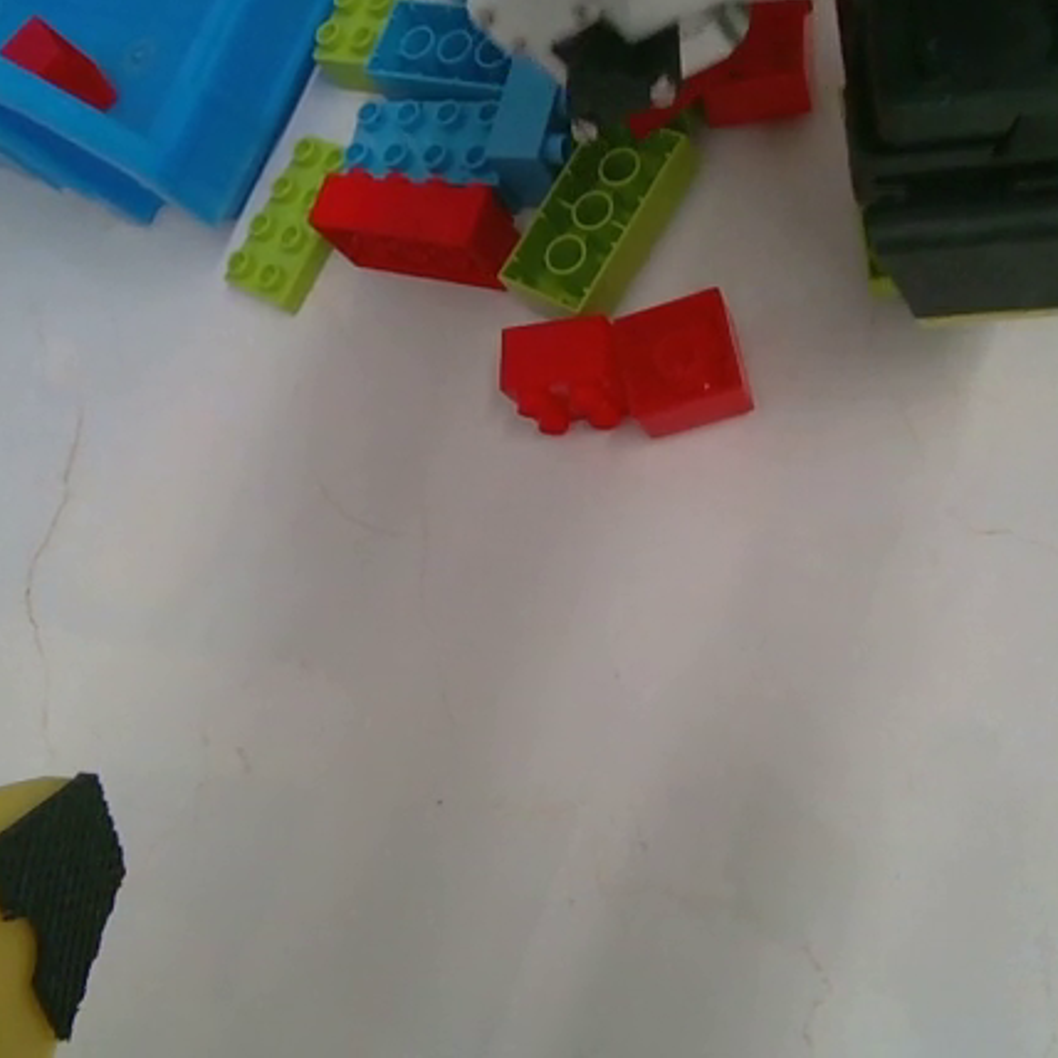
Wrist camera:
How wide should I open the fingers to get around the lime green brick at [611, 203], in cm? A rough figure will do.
That'd be about 4 cm.
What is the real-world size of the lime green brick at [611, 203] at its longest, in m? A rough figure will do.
It's about 0.06 m long.
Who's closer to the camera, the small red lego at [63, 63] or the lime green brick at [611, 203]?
The lime green brick is closer.
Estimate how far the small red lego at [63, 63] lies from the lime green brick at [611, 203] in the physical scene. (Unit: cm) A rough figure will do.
About 26 cm.
